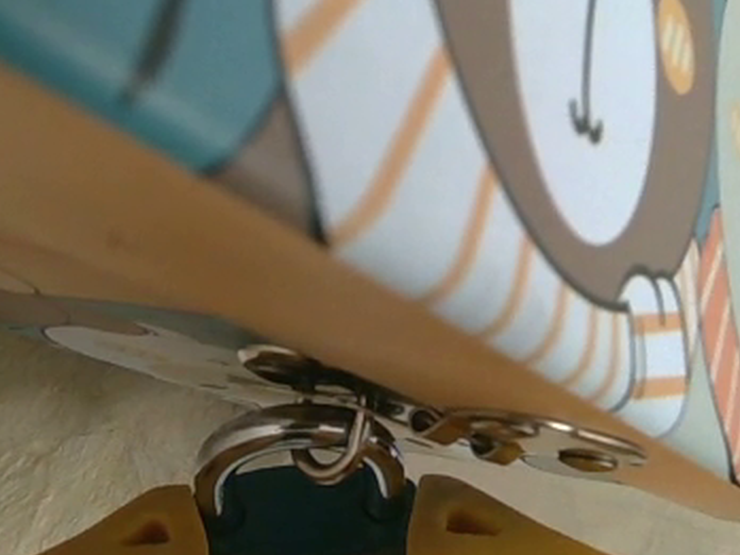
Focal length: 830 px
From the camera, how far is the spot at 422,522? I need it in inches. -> 3.3 in
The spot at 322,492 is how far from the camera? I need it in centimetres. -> 9.4 cm
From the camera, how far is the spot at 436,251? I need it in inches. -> 1.8 in
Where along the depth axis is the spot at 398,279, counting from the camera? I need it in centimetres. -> 4.5 cm
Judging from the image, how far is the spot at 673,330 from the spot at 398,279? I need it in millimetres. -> 33 mm
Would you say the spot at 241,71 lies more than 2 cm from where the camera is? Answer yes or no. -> yes
